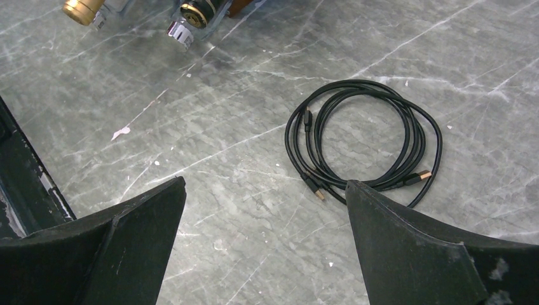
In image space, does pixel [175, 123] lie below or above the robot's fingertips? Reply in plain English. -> Pixel [175, 123] appears above the robot's fingertips in the picture.
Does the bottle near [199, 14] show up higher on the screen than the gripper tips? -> Yes.
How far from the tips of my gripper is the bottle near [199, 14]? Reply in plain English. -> Straight-line range from the fingertips to the bottle near [199, 14]: 193 millimetres.
